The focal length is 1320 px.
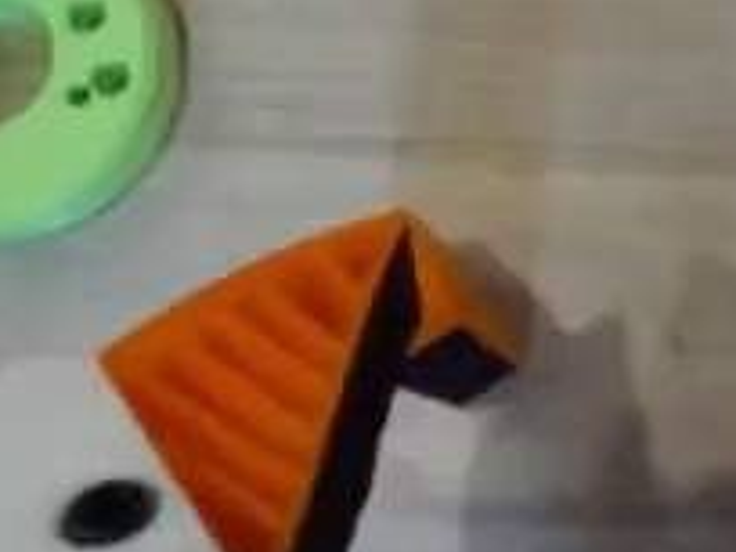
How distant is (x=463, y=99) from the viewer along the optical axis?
35.1 centimetres

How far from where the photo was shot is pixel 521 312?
0.34 meters

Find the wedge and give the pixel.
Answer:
(452,294)

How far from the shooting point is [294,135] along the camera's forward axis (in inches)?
14.16

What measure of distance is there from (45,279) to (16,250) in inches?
0.45

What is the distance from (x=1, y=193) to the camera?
0.35m

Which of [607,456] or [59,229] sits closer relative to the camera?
[607,456]

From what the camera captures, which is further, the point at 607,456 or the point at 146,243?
the point at 146,243

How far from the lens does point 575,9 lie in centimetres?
34.8

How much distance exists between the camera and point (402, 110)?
1.161ft

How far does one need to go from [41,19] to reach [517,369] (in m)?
0.15

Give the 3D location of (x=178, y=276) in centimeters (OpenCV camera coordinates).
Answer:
(-4.6, -0.1, 35.9)

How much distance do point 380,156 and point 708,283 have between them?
9.2 centimetres

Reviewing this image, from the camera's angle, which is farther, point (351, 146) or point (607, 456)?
point (351, 146)

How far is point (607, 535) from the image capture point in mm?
321

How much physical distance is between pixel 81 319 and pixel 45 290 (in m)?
0.01

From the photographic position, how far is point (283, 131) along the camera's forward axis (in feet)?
1.18

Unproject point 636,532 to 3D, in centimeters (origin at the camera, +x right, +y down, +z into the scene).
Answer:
(6.5, 6.2, 32.0)
